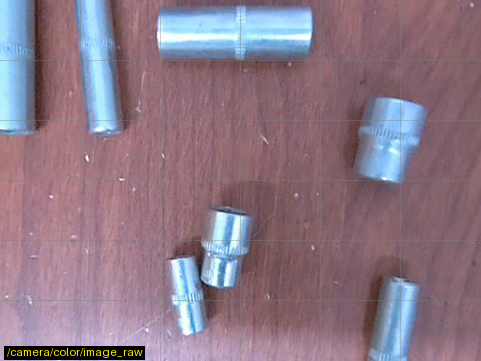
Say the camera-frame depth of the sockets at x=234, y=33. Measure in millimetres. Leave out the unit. 146
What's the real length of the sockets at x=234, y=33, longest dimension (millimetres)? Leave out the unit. 47
